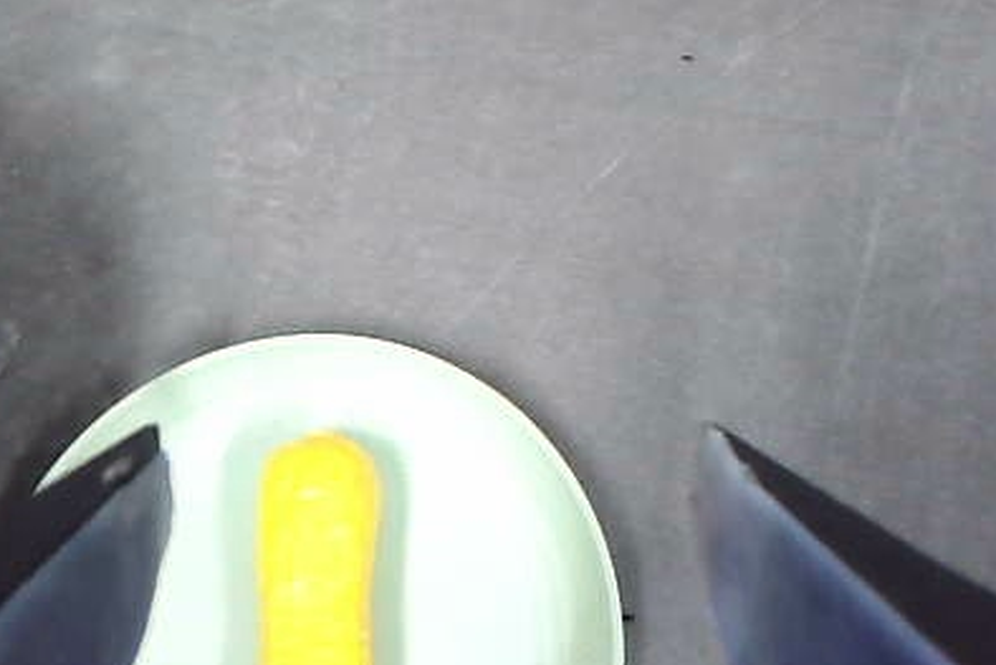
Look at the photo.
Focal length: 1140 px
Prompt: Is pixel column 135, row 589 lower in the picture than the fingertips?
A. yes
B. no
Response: A. yes

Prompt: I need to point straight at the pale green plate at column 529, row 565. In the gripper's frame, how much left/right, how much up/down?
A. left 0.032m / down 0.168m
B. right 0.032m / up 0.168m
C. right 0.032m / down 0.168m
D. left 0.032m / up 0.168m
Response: C. right 0.032m / down 0.168m

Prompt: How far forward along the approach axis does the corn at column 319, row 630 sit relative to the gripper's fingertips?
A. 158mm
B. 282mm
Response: A. 158mm

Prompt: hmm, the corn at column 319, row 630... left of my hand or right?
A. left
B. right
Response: A. left

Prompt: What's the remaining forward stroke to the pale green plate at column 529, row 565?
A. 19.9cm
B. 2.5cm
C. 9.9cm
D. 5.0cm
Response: A. 19.9cm

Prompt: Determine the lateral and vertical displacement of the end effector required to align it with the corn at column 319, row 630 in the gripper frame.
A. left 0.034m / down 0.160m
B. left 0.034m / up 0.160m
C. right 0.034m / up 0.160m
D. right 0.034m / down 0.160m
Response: A. left 0.034m / down 0.160m

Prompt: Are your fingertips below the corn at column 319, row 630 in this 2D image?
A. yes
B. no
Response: B. no

